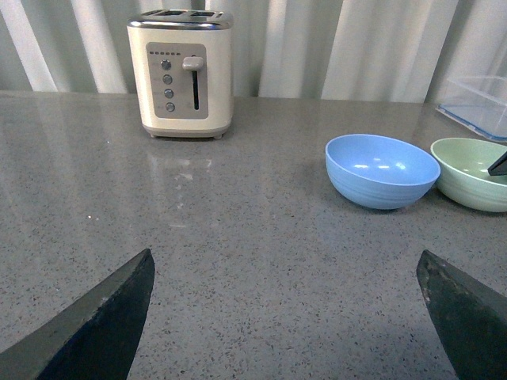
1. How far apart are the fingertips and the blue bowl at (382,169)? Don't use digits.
Thirty-eight centimetres.
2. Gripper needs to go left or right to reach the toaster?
Left.
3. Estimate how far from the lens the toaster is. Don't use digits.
Forty-six centimetres.
